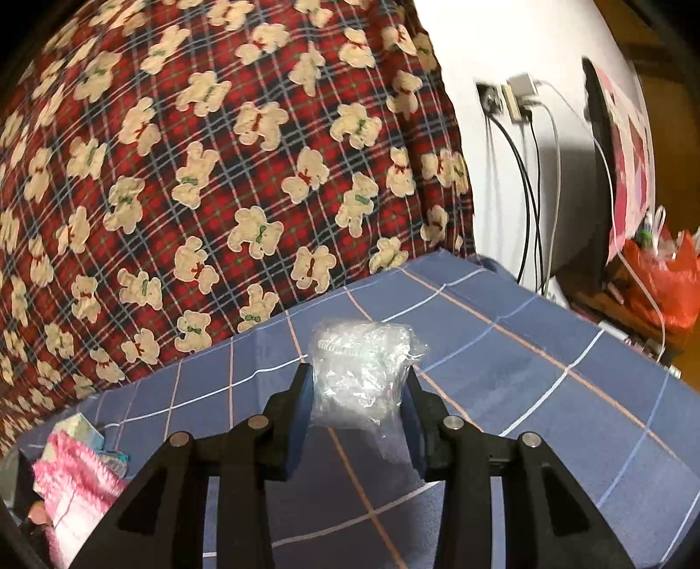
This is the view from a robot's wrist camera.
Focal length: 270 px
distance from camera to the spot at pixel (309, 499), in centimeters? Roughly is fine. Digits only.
14
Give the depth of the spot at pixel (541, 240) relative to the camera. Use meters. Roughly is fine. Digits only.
0.54
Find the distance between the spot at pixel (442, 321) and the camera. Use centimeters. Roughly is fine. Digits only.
27
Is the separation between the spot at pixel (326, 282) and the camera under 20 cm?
no
